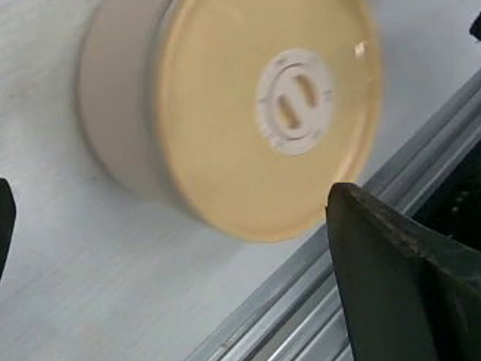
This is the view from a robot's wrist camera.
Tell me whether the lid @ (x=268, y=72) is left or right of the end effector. Right
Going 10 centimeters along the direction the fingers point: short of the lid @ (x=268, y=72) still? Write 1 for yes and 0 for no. 0
